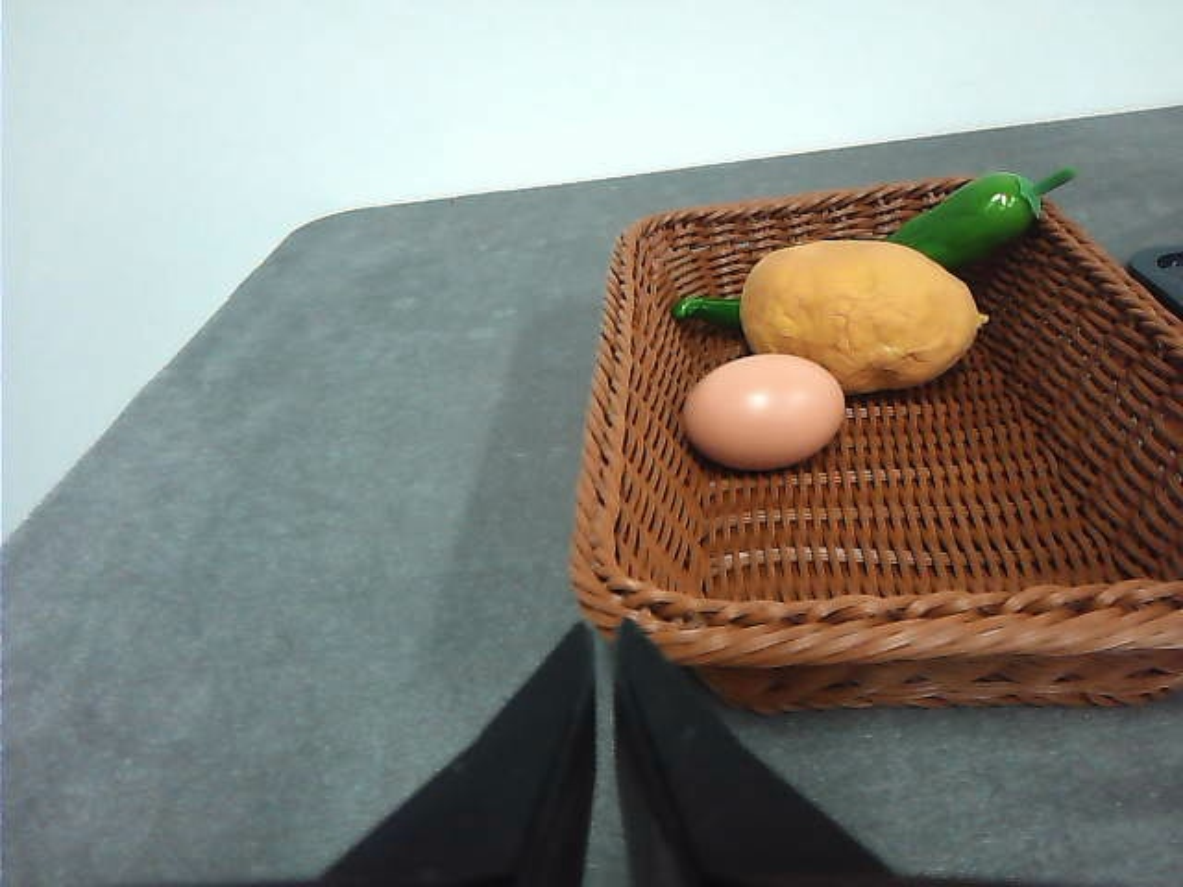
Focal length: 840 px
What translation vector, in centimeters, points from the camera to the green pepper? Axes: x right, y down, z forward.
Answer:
(15.6, -9.7, 36.4)
